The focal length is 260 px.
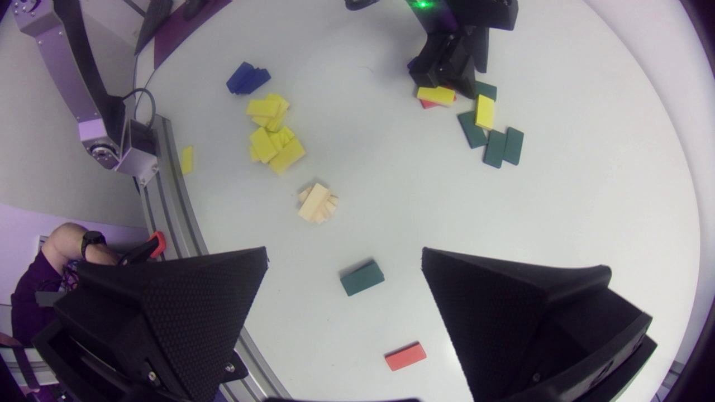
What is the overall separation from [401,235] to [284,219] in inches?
5.26

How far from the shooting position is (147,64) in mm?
460

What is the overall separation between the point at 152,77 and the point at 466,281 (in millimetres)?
690

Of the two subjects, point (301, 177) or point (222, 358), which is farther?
point (301, 177)

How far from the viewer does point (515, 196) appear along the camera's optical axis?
0.785ft

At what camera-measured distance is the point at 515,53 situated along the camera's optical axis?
26.5cm

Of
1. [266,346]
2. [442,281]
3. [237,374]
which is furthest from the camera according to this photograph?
[266,346]

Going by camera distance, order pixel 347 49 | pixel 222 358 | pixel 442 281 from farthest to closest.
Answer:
pixel 347 49, pixel 442 281, pixel 222 358

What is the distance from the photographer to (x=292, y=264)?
280 mm

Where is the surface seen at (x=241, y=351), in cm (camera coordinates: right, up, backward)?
(-12.8, -19.5, -24.1)

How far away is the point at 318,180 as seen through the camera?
0.29m

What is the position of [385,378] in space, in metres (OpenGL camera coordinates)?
(0.044, -0.219, -0.232)

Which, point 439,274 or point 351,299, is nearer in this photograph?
point 439,274

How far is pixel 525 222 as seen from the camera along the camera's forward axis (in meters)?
0.23

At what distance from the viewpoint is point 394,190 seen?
271 millimetres

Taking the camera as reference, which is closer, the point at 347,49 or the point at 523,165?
the point at 523,165

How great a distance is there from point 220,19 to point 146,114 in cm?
26.2

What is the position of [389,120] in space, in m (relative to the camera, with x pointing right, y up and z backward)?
(0.048, 0.078, -0.286)

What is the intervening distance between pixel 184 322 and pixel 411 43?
1.194 feet

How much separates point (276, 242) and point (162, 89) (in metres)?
0.43

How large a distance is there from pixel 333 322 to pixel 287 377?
11.1 centimetres

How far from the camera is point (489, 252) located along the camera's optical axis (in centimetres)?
23.6

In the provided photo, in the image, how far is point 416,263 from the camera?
0.825 ft
